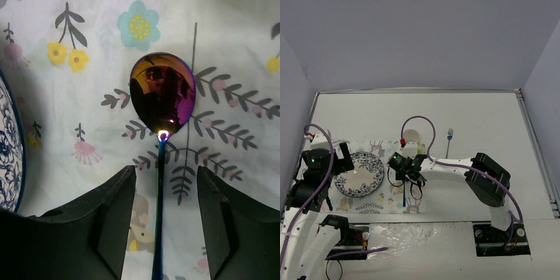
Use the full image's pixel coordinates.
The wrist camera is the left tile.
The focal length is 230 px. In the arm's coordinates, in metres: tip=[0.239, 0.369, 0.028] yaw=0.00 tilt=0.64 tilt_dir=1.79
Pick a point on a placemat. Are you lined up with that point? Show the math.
Placemat: pixel (255, 140)
Going straight down, the gripper lands at: (167, 167)
Error right in the image ≈ 0.055 m
Error up in the image ≈ 0.020 m
Image right, in the arm's axes = (cos(yaw), sin(yaw)) = (cos(0.00), sin(0.00)) = (1.000, 0.000)
Image up, in the arm's axes = (-sin(yaw), cos(yaw)) = (0.000, 1.000)
Move = error right * image right + error up * image up = 0.055 * (1.000, 0.000) + 0.020 * (0.000, 1.000) = (0.055, 0.020) m
New position = tip + move = (0.239, 0.369) + (0.055, 0.020) = (0.294, 0.389) m
Distance to move = sqrt(0.055^2 + 0.020^2) = 0.059 m
Lined up (within 0.02 m)? 0.059 >= 0.02, so no
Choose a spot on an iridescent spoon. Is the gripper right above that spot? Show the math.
Iridescent spoon: pixel (162, 93)
Going straight down, the gripper lands at: (167, 167)
Error right in the image ≈ 0.000 m
Error up in the image ≈ 0.050 m
Image right, in the arm's axes = (cos(yaw), sin(yaw)) = (cos(0.00), sin(0.00)) = (1.000, 0.000)
Image up, in the arm's axes = (-sin(yaw), cos(yaw)) = (0.000, 1.000)
Move = error right * image right + error up * image up = 0.000 * (1.000, 0.000) + 0.050 * (0.000, 1.000) = (0.000, 0.050) m
New position = tip + move = (0.239, 0.369) + (0.000, 0.050) = (0.239, 0.419) m
Distance to move = sqrt(0.000^2 + 0.050^2) = 0.050 m
Lined up (within 0.02 m)? 0.050 >= 0.02, so no
